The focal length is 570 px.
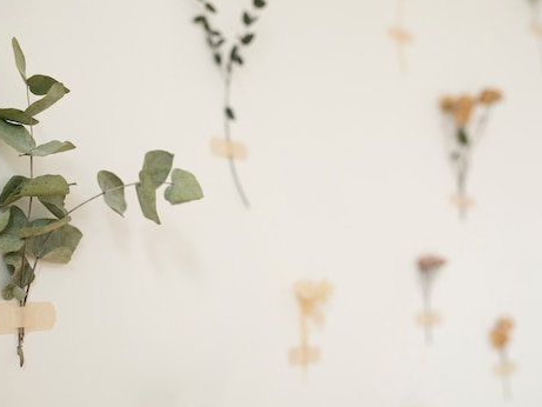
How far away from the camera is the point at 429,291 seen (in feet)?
4.45

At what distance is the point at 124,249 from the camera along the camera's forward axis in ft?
2.99

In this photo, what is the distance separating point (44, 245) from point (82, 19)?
1.22ft

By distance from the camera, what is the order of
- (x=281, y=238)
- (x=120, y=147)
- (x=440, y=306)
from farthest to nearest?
(x=440, y=306) > (x=281, y=238) > (x=120, y=147)

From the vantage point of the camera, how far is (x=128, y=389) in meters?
0.88

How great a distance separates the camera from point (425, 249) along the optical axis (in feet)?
4.51

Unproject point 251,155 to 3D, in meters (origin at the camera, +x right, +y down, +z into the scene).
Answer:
(-0.04, -0.09, 1.12)

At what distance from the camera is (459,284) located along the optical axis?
1.42 meters

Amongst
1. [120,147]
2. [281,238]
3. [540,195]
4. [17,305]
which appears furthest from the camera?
[540,195]

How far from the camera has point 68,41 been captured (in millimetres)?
893

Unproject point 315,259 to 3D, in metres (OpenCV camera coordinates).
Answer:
(0.09, 0.12, 1.17)

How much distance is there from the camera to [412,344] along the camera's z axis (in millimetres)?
1294

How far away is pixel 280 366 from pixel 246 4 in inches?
28.3

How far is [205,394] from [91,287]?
0.90 feet

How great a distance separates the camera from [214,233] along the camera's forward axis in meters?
1.03

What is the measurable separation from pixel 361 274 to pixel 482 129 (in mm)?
621

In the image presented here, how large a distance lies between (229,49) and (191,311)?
1.66 ft

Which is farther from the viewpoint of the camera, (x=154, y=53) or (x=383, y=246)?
(x=383, y=246)

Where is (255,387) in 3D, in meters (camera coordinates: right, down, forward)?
(-0.03, 0.33, 1.04)

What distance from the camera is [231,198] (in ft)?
3.51

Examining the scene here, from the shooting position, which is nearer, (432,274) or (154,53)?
(154,53)

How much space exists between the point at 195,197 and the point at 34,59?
0.32 meters

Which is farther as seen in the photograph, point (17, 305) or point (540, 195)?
point (540, 195)
